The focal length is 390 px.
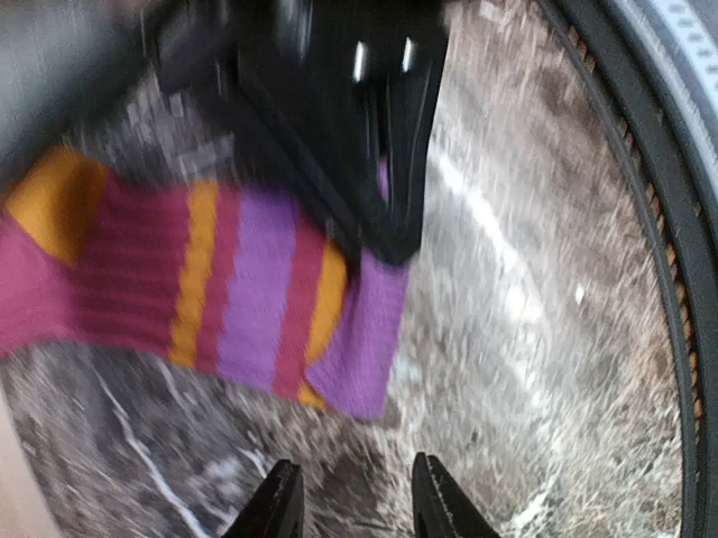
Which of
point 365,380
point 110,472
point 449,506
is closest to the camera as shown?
point 449,506

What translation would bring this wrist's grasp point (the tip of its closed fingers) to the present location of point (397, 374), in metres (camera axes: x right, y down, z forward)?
(0.015, -0.017, 0.040)

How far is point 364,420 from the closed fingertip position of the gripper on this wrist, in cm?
4.0

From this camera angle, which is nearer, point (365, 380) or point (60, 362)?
point (365, 380)

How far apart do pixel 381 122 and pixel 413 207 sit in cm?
2.9

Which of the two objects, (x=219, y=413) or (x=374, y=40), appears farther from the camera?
(x=219, y=413)

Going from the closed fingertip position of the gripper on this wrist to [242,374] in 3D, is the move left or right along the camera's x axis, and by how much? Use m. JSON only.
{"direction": "left", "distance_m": 0.040}

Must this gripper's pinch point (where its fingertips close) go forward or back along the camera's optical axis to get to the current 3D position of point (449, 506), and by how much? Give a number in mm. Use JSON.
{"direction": "back", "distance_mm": 27}

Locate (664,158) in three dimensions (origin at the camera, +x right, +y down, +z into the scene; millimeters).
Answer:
(146, -52, 131)

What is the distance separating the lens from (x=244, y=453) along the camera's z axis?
0.13 metres

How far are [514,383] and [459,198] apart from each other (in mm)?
72

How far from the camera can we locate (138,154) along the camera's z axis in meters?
0.15

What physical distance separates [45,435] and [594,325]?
0.26 meters

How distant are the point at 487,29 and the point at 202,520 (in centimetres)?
24.9

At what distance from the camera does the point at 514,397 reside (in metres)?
0.13

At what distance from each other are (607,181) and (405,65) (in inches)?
4.02

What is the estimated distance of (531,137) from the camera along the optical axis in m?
0.14

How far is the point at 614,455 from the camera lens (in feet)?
0.40

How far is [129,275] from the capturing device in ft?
0.45

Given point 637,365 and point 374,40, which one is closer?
point 374,40

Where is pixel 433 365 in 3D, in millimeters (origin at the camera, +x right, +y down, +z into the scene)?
(30, 34, 132)

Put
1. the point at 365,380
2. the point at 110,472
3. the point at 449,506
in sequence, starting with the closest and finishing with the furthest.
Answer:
the point at 449,506, the point at 365,380, the point at 110,472

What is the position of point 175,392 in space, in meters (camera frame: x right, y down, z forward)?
(-0.069, 0.049, 0.138)

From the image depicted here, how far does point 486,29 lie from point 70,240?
20.4 cm

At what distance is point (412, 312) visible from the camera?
13.4 centimetres

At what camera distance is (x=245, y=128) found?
0.315 ft

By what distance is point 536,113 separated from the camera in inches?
5.42
